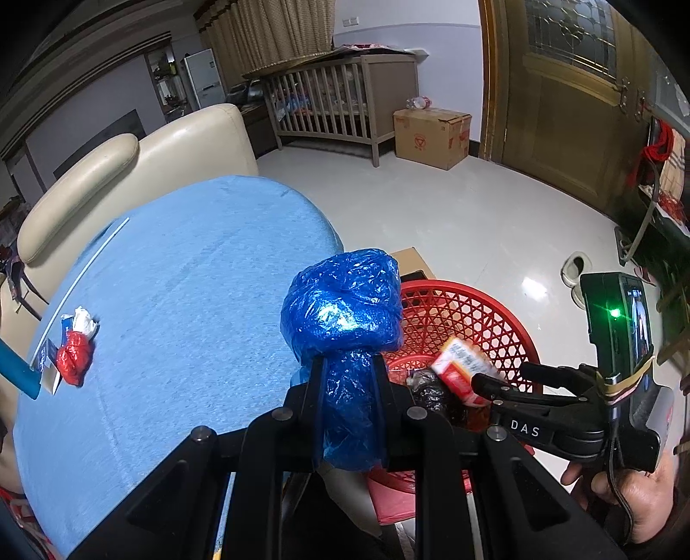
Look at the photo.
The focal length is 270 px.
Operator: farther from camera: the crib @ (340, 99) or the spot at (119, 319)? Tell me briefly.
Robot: It's the crib @ (340, 99).
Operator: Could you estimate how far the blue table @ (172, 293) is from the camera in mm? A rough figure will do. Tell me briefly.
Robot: About 302 mm.
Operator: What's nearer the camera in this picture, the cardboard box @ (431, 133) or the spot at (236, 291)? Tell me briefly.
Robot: That would be the spot at (236, 291).
